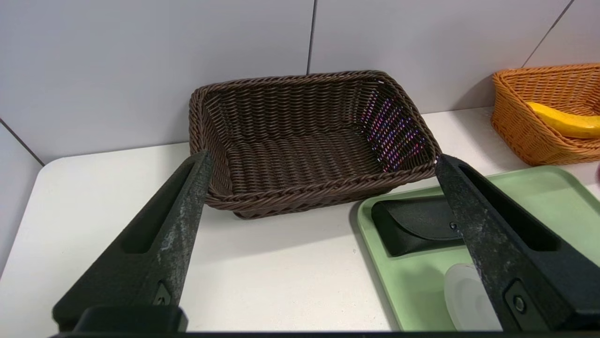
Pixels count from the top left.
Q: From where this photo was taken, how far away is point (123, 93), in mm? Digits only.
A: 396
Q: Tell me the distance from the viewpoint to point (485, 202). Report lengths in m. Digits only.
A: 0.092
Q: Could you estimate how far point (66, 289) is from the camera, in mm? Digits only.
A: 340
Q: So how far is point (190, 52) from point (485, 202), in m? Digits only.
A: 0.378
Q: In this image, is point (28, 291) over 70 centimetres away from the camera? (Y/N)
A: N
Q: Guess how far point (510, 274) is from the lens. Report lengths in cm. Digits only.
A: 7.9
